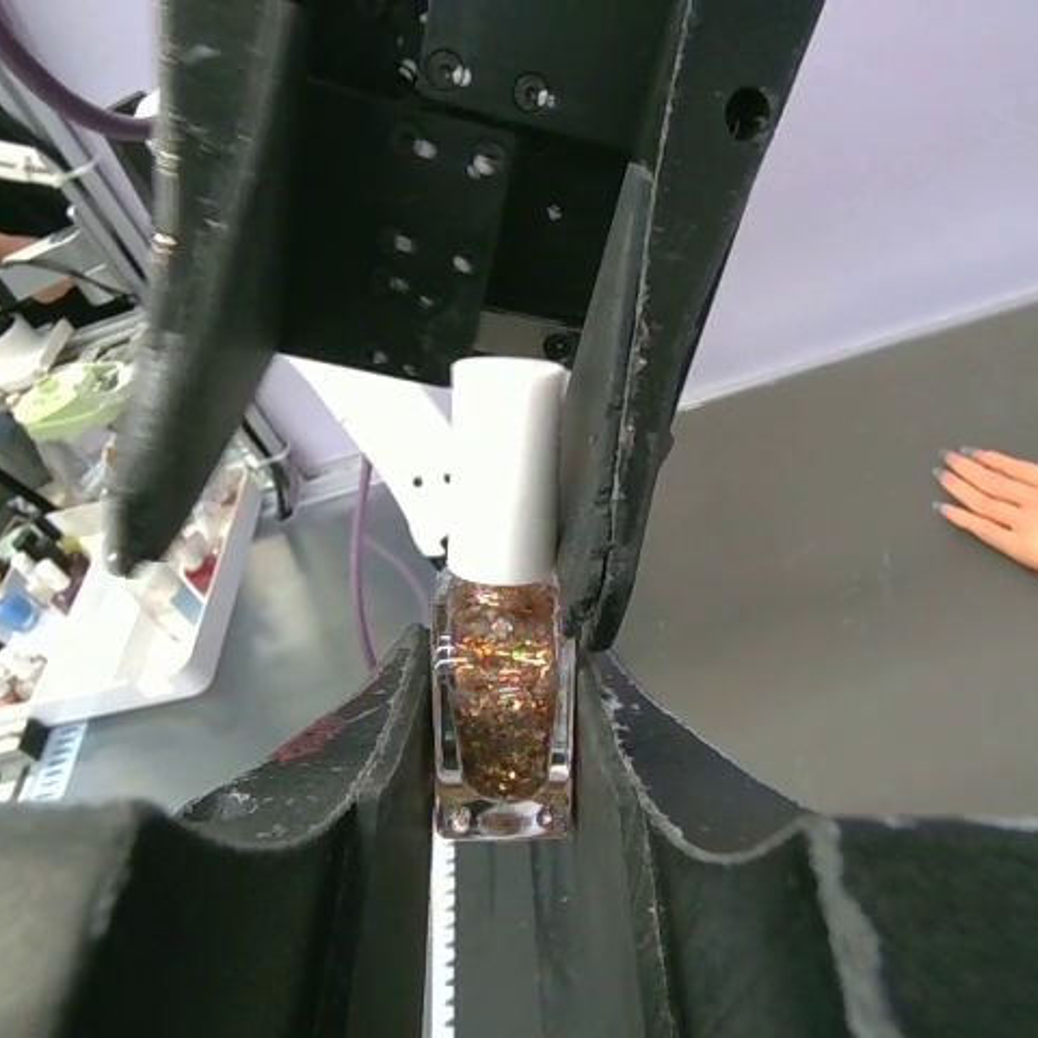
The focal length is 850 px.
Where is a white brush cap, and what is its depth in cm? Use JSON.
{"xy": [504, 398], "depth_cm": 11.4}
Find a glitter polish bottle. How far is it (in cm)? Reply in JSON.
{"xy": [500, 654], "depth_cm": 11.5}
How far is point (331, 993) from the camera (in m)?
0.061
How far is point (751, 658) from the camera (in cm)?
59.3
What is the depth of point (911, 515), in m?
0.630
